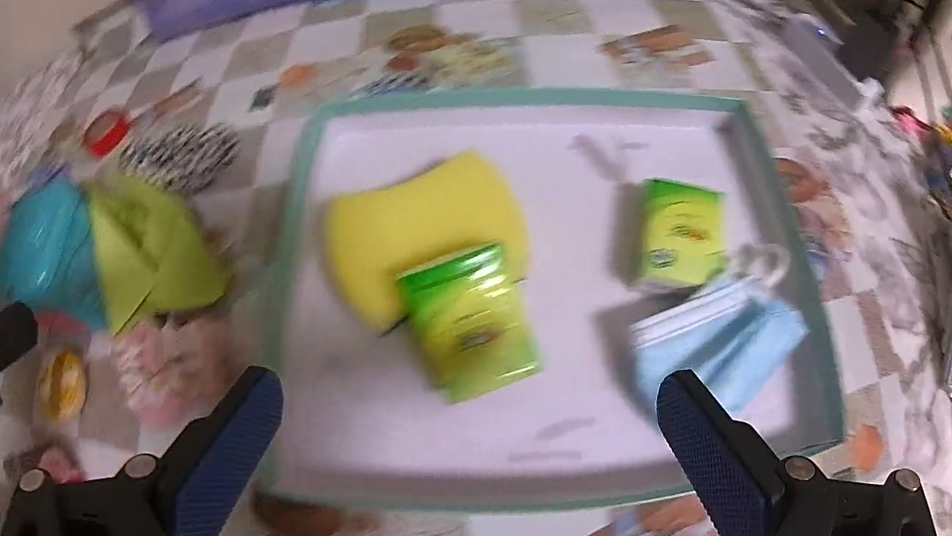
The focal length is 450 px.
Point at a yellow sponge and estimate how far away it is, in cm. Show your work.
Location: (386, 232)
Opposite edges: (332, 274), (517, 203)
Span in pixels = √((517 - 332)² + (274 - 203)²) = 198 px
Actual span ≈ 9.9 cm
Depth = focal length · actual span / span in pixels = 450 · 9.9 / 198 = 22.5 cm
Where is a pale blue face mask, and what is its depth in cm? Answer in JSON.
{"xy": [733, 331], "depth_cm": 19.4}
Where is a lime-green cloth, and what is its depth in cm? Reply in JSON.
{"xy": [154, 258], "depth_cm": 24.5}
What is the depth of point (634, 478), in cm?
18.6
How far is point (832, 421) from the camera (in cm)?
16.6
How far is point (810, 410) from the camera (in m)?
0.184
